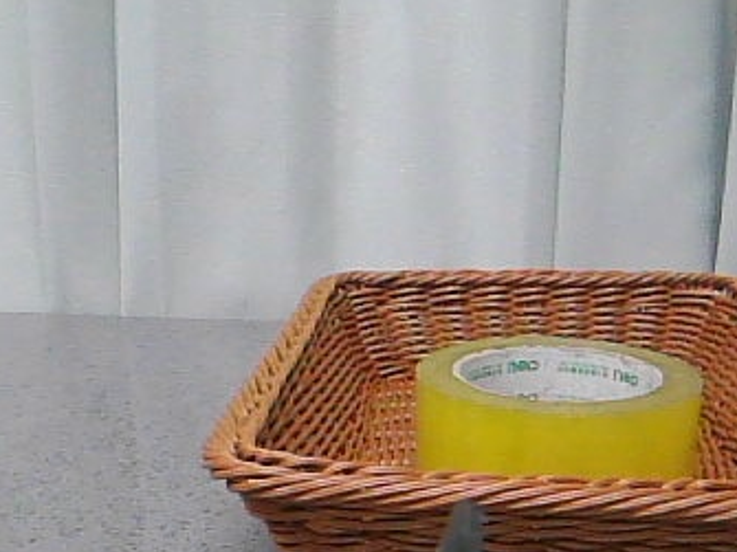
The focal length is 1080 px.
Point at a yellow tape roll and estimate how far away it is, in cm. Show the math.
Position in the image: (511, 403)
Opposite edges: (415, 401), (697, 410)
Size in pixels = sqrt((697 - 415)**2 + (410 - 401)**2) = 282 px
Actual size ~ 10.3 cm
Distance = focal length * actual size / size in pixels = 1080 * 10.3 / 282 = 39.4 cm
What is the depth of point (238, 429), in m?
0.336
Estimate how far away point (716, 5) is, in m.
0.729
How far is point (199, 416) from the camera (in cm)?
57.2
